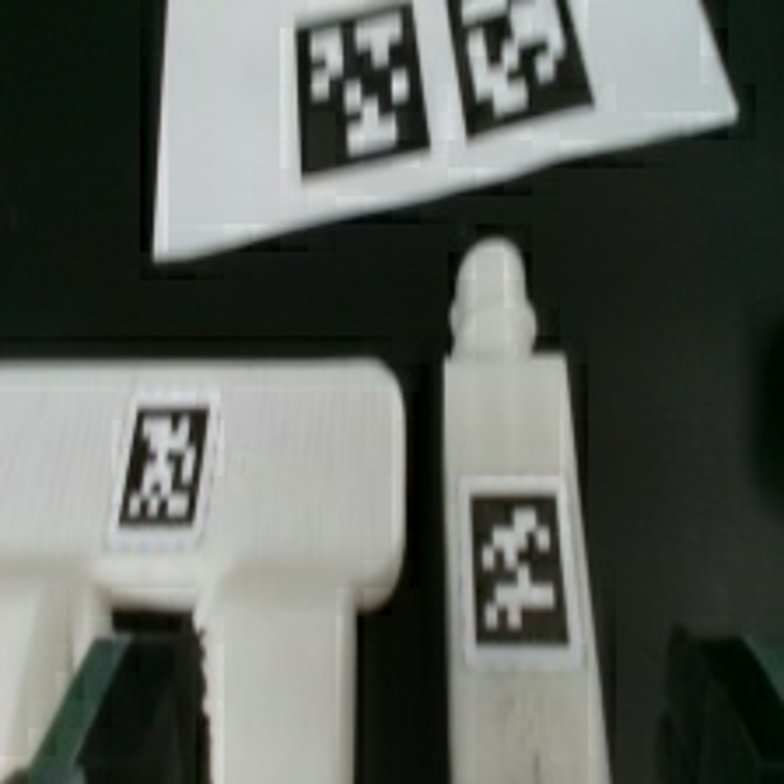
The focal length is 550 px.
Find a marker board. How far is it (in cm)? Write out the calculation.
Location: (421, 106)
Endpoints: (159, 131), (698, 131)
Size in pixels = 698 - 159 = 539 px
Actual size ≈ 19.8 cm
Distance from the camera = focal length * actual size / size in pixels = 550 * 19.8 / 539 = 20.2 cm
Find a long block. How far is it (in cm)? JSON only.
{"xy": [512, 491], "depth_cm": 12.9}
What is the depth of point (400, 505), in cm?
14.1
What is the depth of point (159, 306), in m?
0.187
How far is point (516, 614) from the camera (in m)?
0.120
